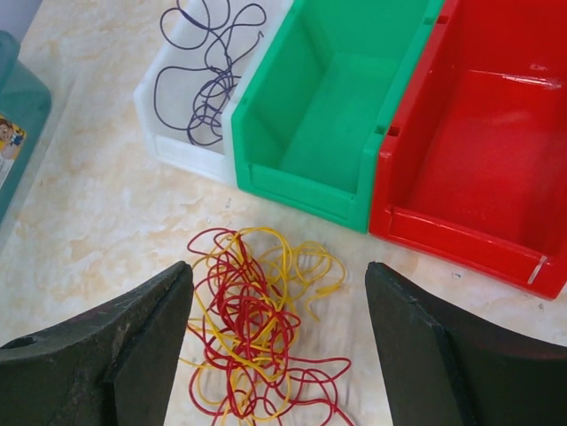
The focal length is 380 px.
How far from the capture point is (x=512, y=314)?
249 millimetres

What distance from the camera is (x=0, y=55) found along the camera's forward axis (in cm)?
52.7

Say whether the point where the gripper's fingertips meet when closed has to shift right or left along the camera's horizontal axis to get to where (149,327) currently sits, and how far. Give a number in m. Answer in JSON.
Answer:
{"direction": "left", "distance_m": 0.035}

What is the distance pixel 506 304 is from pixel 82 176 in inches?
18.27

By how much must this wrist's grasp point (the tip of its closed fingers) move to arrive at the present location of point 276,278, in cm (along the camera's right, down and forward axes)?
(-0.4, 3.0, 15.6)

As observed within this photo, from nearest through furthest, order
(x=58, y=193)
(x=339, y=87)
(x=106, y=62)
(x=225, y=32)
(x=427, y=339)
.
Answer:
(x=427, y=339) < (x=339, y=87) < (x=225, y=32) < (x=58, y=193) < (x=106, y=62)

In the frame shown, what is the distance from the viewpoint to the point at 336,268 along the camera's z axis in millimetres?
307

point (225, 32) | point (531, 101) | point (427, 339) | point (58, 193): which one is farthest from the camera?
point (58, 193)

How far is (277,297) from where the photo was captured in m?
0.315

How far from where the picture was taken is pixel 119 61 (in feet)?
1.727

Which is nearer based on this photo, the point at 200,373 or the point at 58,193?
the point at 200,373

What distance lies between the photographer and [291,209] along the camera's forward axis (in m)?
0.342

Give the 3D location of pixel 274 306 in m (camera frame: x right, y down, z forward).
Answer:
(-0.007, 0.068, 0.279)

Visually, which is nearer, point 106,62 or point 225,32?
point 225,32

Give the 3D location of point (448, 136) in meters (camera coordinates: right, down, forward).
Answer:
(0.134, -0.062, 0.306)

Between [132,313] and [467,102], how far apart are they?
309mm

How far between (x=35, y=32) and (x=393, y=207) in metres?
0.702

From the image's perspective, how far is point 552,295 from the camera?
0.219 meters

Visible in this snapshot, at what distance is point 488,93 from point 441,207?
0.342 feet

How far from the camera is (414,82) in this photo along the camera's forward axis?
24.7 cm

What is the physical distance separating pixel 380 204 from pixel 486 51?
0.156 m

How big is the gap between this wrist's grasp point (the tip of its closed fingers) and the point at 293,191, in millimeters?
157

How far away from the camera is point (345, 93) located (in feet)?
1.178

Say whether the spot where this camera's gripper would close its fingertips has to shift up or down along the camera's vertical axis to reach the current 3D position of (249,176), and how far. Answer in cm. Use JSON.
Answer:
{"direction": "up", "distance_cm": 5.2}

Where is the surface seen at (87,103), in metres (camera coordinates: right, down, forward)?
(-0.266, -0.148, 0.521)

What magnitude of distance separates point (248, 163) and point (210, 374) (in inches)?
6.96
